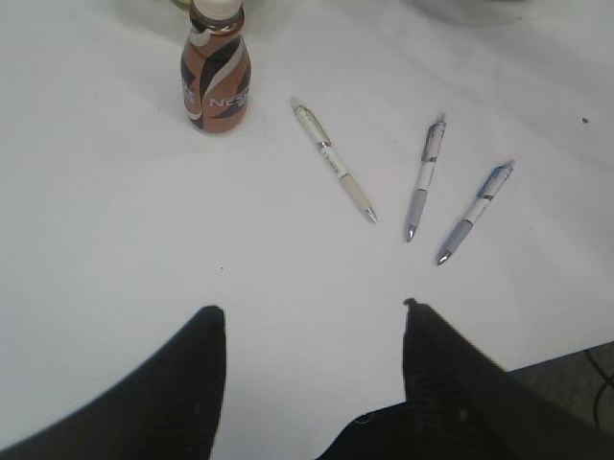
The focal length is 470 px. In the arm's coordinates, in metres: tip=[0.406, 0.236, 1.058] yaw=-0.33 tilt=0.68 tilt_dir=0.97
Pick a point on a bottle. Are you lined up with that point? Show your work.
Bottle: pixel (216, 67)
Going straight down, the gripper lands at: (236, 347)
Offset right in the picture ≈ -0.032 m
Offset up in the picture ≈ 0.202 m
Picture right, in the arm's axes = (cos(yaw), sin(yaw)) = (cos(-0.33), sin(-0.33)) = (0.946, -0.324)
Picture up, in the arm's axes = (-sin(yaw), cos(yaw)) = (0.324, 0.946)
Move = offset right × picture right + offset up × picture up = -0.032 × (0.946, -0.324) + 0.202 × (0.324, 0.946) = (0.035, 0.201) m
New position = tip + move = (0.406, 0.236) + (0.035, 0.201) = (0.441, 0.437) m
Length of the move = √(0.035² + 0.201²) = 0.204 m
Lined up (within 0.02 m)? 0.204 ≥ 0.02, so no
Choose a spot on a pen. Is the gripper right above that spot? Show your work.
Pen: pixel (308, 120)
Going straight down, the gripper lands at: (236, 347)
Offset right in the picture ≈ 0.059 m
Offset up in the picture ≈ 0.218 m
Picture right, in the arm's axes = (cos(yaw), sin(yaw)) = (cos(-0.33), sin(-0.33)) = (0.946, -0.324)
Picture up, in the arm's axes = (-sin(yaw), cos(yaw)) = (0.324, 0.946)
Move = offset right × picture right + offset up × picture up = 0.059 × (0.946, -0.324) + 0.218 × (0.324, 0.946) = (0.126, 0.187) m
New position = tip + move = (0.406, 0.236) + (0.126, 0.187) = (0.532, 0.423) m
Length of the move = √(0.126² + 0.187²) = 0.225 m
Lined up (within 0.02 m)? 0.225 ≥ 0.02, so no
